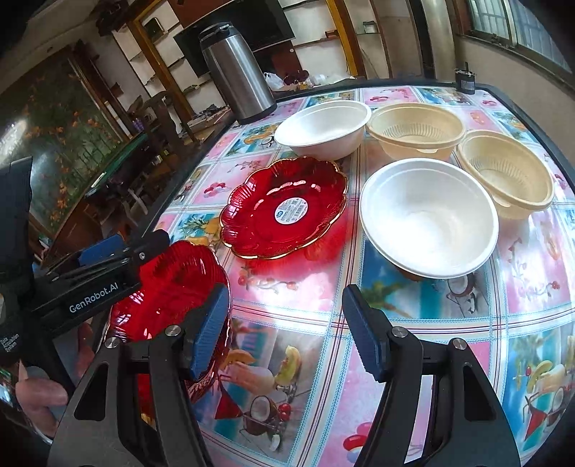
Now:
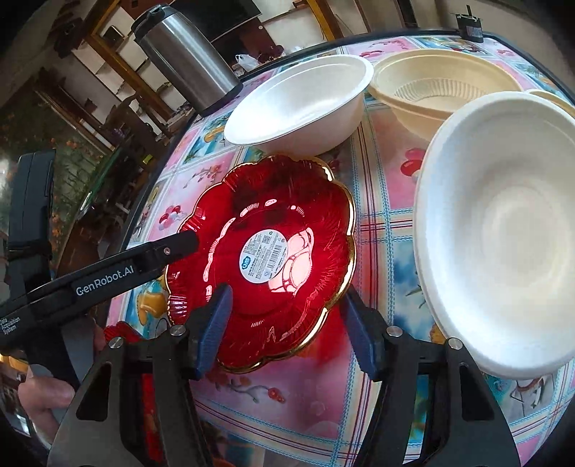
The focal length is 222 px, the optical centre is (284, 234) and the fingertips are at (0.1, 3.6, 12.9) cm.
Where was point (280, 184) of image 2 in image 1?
[307, 173]
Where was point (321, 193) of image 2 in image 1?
[331, 180]
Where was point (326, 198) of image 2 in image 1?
[333, 183]
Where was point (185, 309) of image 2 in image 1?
[236, 236]
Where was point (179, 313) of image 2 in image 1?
[232, 236]
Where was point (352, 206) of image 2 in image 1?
[347, 188]
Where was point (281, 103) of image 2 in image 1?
[311, 125]
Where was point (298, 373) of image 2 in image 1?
[307, 270]
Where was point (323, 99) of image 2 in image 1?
[338, 128]
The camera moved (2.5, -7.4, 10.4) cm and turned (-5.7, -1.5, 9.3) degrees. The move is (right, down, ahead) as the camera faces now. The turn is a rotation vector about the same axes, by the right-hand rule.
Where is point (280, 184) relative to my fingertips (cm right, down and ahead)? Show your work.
Match in image 1: (307, 173)
Lens distortion: small
With the camera's turn undone = (307, 173) rotated by (5.7, 1.5, -9.3) degrees = (301, 145)
Shift in y = 145 - 184 = -39 px
Pixels from centre = 145 - 234 = -89 px
Depth = (focal length * move down - pixels from centre * move ahead) / shift = (222 * (-7.4) - (-89) * 10.4) / (-39) = (-1642.8 - (-925.6)) / (-39) = -717.2 / (-39) = 18.4 cm
Right of the camera = (x - centre x) * depth / focal length = (280 - 284) * 18.4 / 222 = -0.3 cm
Down from the camera = (y - centre y) * depth / focal length = (184 - 234) * 18.4 / 222 = -4.1 cm
From the fingertips = (right, down, depth) - fingertips = (-0.3, -4.1, 18.4) - (0.1, 3.6, 12.9) = (-0.4, -7.7, 5.5) cm
If I closed now, would that point be between the fingertips? no
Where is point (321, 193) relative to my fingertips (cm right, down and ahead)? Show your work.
Match in image 1: (331, 180)
Lens distortion: too large to triangulate
Depth: about 14.8 cm
Right of the camera = (x - centre x) * depth / focal length = (321 - 284) * 14.8 / 222 = 2.5 cm
Down from the camera = (y - centre y) * depth / focal length = (193 - 234) * 14.8 / 222 = -2.7 cm
From the fingertips = (right, down, depth) - fingertips = (2.5, -2.7, 14.8) - (0.1, 3.6, 12.9) = (2.4, -6.3, 1.9) cm
If I closed now, would that point be between the fingertips? no
